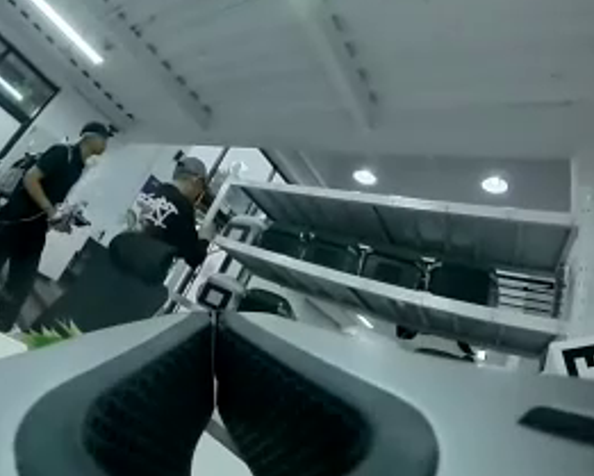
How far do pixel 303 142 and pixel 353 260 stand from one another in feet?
5.898

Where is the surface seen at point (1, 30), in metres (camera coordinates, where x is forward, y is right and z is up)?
(3.013, -4.002, 2.677)

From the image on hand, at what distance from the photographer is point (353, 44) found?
2263mm

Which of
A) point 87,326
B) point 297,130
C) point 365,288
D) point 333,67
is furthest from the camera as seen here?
point 297,130

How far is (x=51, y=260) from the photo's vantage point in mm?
4285

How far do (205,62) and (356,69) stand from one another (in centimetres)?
153.1

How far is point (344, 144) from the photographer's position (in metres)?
3.111

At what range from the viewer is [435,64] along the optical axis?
2216 millimetres

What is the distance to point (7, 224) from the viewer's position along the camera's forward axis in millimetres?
1854

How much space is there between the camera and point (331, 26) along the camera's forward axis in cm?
209.1

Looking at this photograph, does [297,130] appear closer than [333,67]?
No

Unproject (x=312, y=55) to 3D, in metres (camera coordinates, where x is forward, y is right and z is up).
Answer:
(2.519, 0.176, 1.424)

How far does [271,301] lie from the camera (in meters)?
2.078

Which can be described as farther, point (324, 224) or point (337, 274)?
point (324, 224)

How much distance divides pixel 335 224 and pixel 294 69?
54.72 inches

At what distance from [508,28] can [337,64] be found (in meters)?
1.129

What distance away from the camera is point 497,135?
245.5cm

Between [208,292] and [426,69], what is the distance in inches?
85.77

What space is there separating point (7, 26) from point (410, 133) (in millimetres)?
5277

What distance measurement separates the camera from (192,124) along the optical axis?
13.387 ft

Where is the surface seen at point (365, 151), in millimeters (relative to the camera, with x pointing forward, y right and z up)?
(3012, 614, 735)

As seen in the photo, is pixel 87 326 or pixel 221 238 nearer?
pixel 87 326

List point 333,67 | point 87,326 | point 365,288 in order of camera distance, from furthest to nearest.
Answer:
point 333,67
point 365,288
point 87,326
